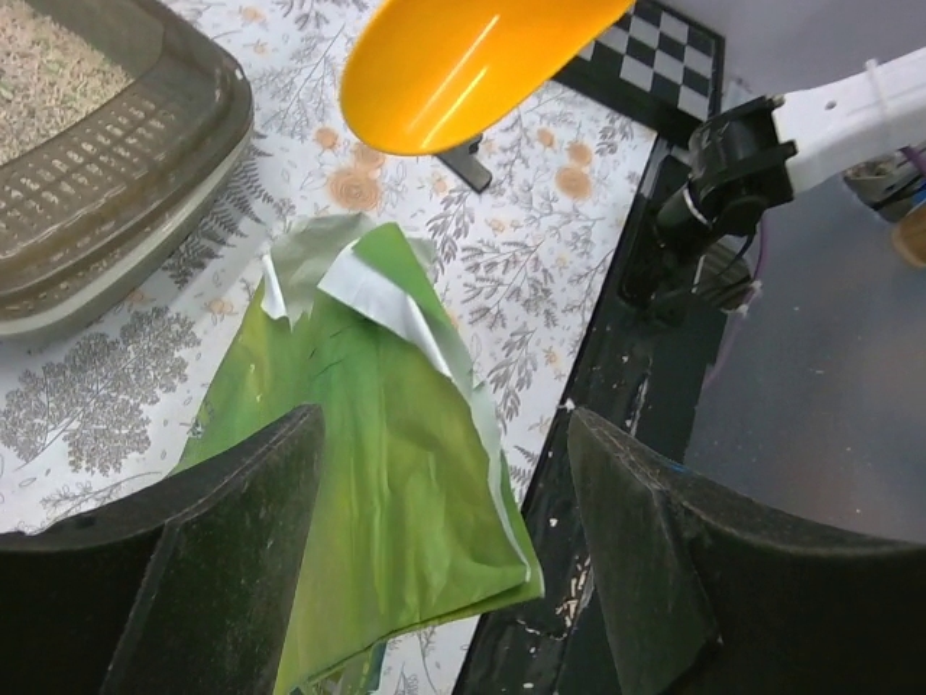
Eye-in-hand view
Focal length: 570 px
Prompt: If the robot picked up the litter box at (x=107, y=196), would it need to carry it left or right to reach the yellow scoop at (x=436, y=71)?
Response: right

Prompt: Would you say the yellow scoop at (x=436, y=71) is closer to the viewer than the litter box at (x=107, y=196), or farther from the viewer?
Response: closer

